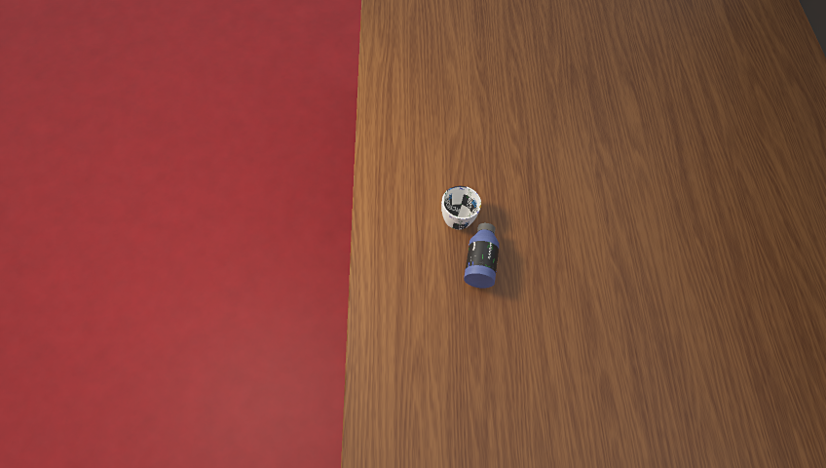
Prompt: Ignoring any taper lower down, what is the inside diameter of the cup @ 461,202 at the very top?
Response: 2.5 inches

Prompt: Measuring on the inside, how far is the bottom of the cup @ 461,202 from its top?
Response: 1.8 inches

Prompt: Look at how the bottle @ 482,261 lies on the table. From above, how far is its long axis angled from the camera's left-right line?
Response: 80 degrees

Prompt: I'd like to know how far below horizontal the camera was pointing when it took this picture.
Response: 60 degrees

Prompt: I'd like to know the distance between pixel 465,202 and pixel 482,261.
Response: 5.7 inches

